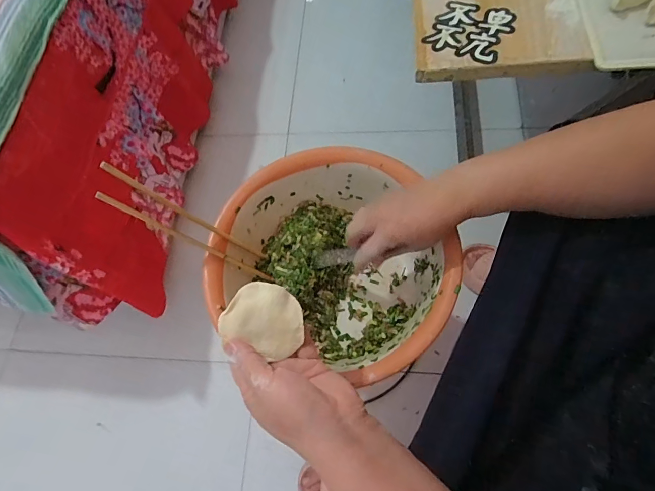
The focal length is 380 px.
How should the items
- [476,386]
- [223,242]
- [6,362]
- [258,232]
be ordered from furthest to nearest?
[6,362], [258,232], [223,242], [476,386]

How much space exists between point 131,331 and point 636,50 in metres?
0.958

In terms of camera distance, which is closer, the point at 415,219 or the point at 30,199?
the point at 415,219

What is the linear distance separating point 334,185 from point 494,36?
0.249 m

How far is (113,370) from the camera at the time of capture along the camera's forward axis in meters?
0.843

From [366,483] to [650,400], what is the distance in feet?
0.941

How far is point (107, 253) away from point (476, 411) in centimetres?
62.5

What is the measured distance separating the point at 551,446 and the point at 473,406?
0.250 feet

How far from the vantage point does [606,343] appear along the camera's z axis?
0.362m

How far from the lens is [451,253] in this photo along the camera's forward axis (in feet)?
1.365

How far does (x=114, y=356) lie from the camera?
0.856 meters

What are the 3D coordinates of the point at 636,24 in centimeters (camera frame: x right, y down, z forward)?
(29.1, -20.7, 36.0)

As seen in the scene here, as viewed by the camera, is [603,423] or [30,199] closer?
[603,423]

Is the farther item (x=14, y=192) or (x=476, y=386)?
(x=14, y=192)

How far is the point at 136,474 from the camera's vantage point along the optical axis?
2.504 ft

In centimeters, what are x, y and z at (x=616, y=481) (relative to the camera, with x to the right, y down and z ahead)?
(25.8, 21.0, 32.7)

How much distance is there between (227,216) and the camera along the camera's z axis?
48.0cm

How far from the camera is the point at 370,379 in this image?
1.246ft

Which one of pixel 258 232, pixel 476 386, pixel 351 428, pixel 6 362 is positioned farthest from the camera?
pixel 6 362

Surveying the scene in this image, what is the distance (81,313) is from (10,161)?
11.69 inches

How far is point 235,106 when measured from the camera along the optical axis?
3.504 feet

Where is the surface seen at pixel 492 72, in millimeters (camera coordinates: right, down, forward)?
(158, -164, 368)

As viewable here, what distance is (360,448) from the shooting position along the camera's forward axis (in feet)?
0.833
